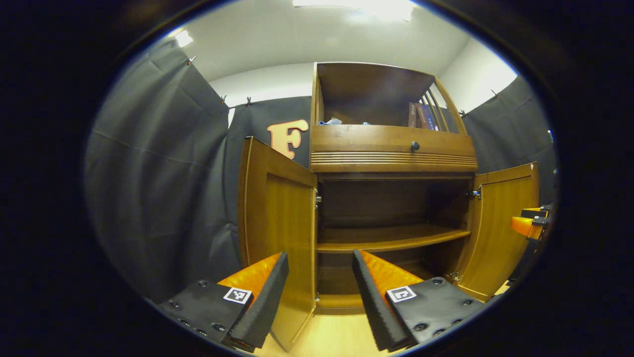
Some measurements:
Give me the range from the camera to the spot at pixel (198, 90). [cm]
~61.3cm
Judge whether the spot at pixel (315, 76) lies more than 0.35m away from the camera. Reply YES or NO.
YES
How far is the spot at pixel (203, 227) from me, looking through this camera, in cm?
~67.0cm
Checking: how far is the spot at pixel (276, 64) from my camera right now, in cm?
~189.3cm
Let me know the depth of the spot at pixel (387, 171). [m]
~0.367m
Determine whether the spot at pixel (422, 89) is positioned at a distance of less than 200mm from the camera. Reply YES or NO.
NO
